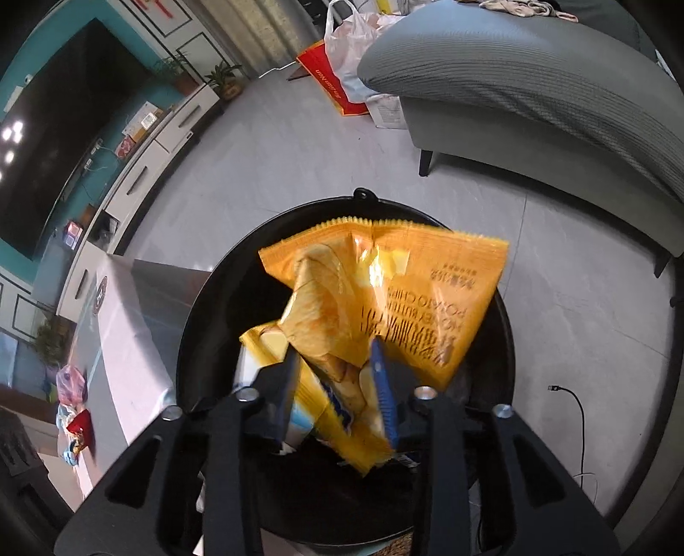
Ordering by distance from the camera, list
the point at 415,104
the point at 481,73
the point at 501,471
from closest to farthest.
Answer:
1. the point at 501,471
2. the point at 481,73
3. the point at 415,104

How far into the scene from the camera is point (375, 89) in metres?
0.42

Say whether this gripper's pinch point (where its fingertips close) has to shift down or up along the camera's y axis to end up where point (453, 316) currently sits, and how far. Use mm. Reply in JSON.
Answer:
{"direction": "up", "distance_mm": 21}

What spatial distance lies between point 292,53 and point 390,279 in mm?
2399

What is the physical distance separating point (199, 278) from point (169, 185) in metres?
1.33

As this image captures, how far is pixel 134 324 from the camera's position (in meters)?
0.25

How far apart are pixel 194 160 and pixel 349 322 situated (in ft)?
6.16

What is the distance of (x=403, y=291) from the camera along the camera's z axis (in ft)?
0.36

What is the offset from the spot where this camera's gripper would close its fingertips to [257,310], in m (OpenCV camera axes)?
(-0.074, -0.007, 0.096)

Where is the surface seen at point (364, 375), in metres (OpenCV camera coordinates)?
(0.011, 0.044, 0.113)

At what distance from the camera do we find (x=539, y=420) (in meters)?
0.34

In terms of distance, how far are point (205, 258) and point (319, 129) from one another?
70.2 cm

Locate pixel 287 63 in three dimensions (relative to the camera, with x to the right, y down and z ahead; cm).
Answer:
(-45.7, -186.0, 170.2)

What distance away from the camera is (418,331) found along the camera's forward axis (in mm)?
106

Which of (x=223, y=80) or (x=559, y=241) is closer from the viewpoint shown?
(x=559, y=241)

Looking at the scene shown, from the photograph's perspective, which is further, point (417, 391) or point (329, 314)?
point (329, 314)

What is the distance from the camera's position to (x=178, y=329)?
0.35 m

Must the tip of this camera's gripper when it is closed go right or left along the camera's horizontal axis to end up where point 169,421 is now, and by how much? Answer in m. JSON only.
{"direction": "left", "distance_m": 0.052}

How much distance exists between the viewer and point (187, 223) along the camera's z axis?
111.8cm

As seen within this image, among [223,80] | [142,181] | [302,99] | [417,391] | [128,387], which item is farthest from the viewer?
[223,80]

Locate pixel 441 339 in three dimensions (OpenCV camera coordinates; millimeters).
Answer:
(42, 25, 100)

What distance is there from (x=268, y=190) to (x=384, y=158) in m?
0.45

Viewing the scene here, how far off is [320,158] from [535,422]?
3.292ft

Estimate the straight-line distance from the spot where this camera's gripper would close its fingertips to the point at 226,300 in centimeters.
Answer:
12.4

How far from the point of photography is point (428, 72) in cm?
32.0

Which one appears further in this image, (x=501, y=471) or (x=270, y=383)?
(x=270, y=383)

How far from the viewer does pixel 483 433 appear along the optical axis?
6.1 cm
